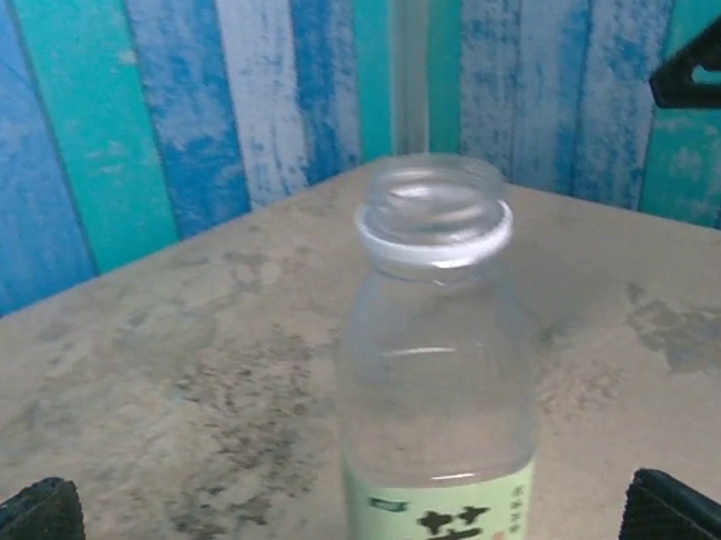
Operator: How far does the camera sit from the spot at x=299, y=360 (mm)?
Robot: 422 millimeters.
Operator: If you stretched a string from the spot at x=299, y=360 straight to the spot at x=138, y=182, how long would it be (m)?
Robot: 0.279 meters.
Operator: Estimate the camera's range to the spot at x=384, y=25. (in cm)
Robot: 77.7 centimeters.
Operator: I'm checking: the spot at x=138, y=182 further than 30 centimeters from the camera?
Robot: Yes.
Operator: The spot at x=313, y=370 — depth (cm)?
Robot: 41.0 centimeters.
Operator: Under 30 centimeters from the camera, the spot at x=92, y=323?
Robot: No.
